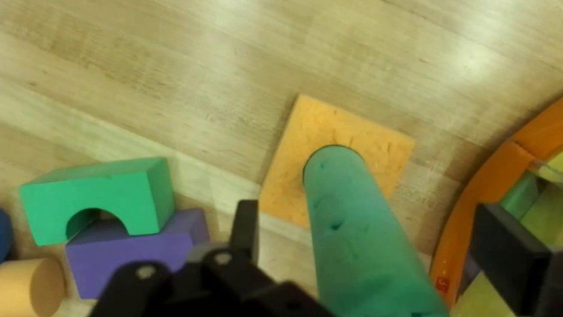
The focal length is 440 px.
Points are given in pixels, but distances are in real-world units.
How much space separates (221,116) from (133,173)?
0.209 ft

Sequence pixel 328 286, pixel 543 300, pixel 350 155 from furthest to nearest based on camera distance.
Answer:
pixel 350 155, pixel 328 286, pixel 543 300

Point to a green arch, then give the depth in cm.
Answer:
(96,197), 24.6 cm

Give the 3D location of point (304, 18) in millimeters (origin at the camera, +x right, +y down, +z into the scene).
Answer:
(14, -81, 259)

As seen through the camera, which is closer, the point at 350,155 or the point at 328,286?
the point at 328,286

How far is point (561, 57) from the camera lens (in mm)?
258

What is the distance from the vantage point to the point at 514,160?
9.38 inches

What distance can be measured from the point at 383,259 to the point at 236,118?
0.157 meters

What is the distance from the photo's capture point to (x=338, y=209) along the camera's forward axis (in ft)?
0.586

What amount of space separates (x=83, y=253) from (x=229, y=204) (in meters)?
0.090

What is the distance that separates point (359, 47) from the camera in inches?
10.29

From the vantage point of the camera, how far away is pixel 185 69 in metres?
0.268

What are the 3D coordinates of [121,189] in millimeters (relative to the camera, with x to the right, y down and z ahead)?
(-88, 17, 244)

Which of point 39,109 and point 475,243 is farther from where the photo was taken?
point 39,109

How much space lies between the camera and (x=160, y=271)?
0.353 ft

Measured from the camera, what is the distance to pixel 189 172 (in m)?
0.283

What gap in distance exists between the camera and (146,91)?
0.894 feet

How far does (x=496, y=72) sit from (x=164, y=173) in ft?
0.688
